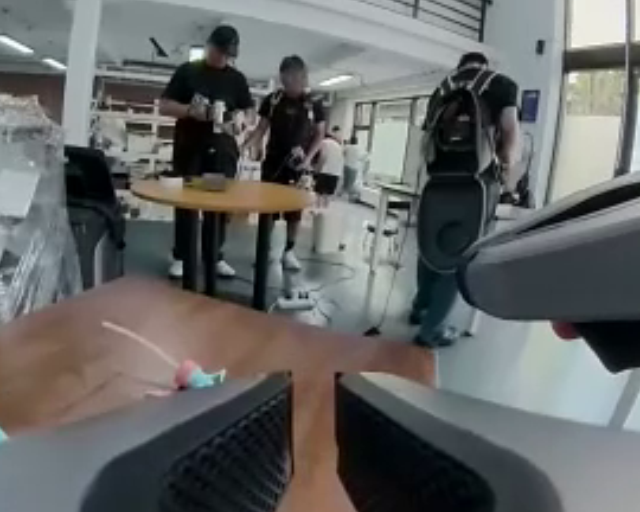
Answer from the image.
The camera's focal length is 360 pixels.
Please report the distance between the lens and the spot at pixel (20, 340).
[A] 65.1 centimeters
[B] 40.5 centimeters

[B] 40.5 centimeters

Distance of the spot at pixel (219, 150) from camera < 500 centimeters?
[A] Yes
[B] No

[A] Yes

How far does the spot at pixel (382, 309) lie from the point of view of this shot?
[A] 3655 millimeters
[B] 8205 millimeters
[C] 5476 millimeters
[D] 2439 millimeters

[D] 2439 millimeters

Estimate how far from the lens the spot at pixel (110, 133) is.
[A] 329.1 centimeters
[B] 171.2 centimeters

[A] 329.1 centimeters

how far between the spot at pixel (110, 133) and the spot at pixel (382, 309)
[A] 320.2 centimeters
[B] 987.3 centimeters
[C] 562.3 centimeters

[A] 320.2 centimeters

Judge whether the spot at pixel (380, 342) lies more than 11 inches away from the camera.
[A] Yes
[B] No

[A] Yes

